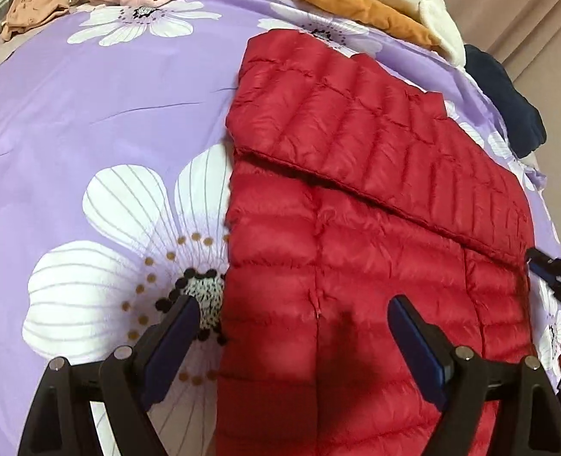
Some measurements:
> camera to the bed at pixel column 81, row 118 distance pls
17.3 cm.
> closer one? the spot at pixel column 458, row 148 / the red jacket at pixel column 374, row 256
The red jacket at pixel column 374, row 256.
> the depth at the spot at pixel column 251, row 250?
16.6 cm.
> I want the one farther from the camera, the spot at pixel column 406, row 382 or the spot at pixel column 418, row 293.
The spot at pixel column 418, row 293.
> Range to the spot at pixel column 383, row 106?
23.6 cm.
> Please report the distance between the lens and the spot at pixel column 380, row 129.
22.5 cm.
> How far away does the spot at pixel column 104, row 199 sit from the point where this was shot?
15.3 cm.
